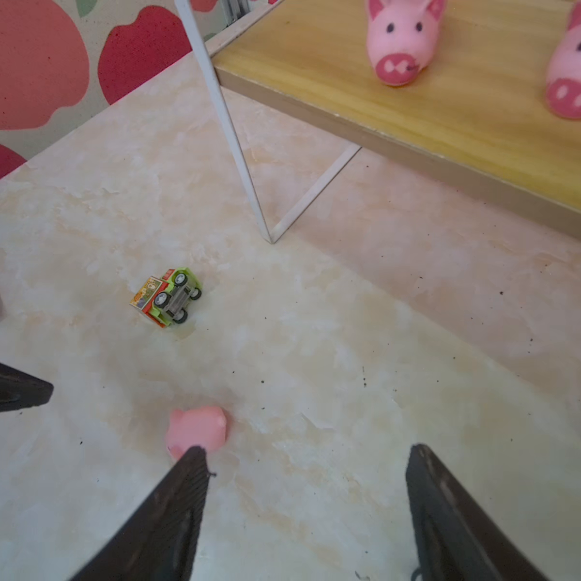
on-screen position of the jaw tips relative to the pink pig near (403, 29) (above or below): Below.
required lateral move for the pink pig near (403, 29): Right.
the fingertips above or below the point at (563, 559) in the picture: Above.
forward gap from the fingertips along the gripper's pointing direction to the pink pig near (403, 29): 4.1 inches.
